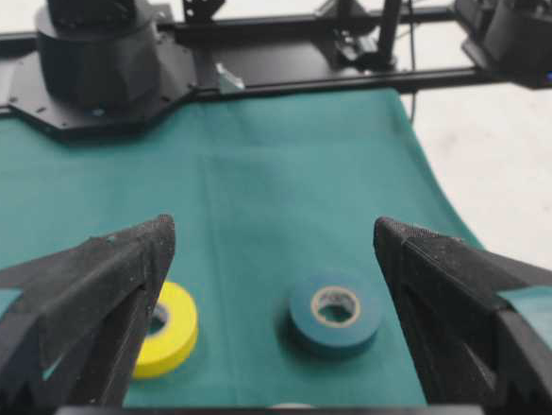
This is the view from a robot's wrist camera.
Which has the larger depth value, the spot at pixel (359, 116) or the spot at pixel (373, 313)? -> the spot at pixel (359, 116)
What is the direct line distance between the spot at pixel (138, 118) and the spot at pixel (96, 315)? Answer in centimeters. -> 54.9 cm
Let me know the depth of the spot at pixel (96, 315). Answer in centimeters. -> 11.5 cm
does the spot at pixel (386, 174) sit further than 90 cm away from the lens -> no
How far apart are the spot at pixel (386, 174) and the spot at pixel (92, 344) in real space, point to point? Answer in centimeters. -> 51.4 cm
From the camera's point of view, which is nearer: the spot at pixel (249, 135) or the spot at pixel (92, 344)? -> the spot at pixel (92, 344)
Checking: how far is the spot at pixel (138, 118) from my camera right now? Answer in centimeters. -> 64.0 cm
